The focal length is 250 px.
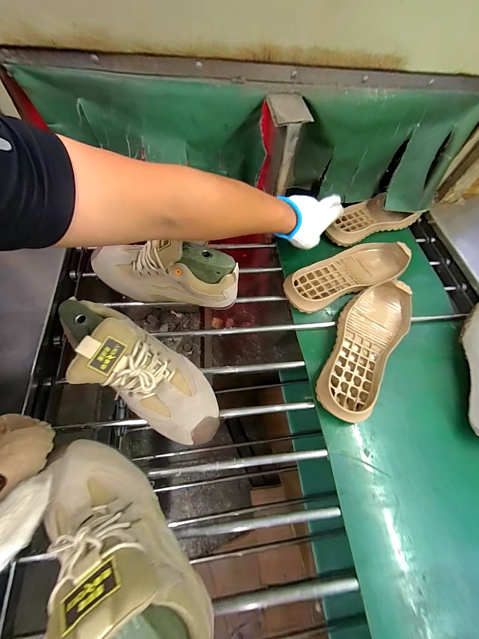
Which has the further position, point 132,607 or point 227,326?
point 227,326

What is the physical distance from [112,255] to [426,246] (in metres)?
0.715

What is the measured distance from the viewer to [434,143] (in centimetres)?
51.0

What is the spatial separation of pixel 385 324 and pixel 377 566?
36.0 centimetres

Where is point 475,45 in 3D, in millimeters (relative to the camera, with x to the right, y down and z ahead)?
(387, -449, 407)

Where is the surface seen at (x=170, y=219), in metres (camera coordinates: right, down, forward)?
(-0.073, -0.106, 0.262)

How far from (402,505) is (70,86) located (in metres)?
0.791

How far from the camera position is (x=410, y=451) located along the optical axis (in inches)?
15.15

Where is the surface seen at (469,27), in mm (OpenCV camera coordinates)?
(360, -456, 387)

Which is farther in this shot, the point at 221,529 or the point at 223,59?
the point at 223,59

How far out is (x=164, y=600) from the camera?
0.748 feet

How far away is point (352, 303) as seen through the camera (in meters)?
0.474

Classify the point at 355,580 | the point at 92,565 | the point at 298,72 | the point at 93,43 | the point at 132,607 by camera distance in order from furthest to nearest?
the point at 298,72, the point at 93,43, the point at 355,580, the point at 92,565, the point at 132,607

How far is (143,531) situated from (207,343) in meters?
0.455

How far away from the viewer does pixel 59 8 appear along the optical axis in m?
0.308

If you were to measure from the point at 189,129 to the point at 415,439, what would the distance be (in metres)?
0.637

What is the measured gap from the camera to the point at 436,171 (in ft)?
1.777

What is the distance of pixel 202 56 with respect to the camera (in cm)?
36.8

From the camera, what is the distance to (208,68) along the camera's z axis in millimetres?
385

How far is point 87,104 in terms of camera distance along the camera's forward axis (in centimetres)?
40.2

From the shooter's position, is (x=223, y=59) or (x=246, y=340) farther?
(x=246, y=340)

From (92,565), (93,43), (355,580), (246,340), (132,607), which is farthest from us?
(246,340)

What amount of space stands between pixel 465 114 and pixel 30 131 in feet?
2.347
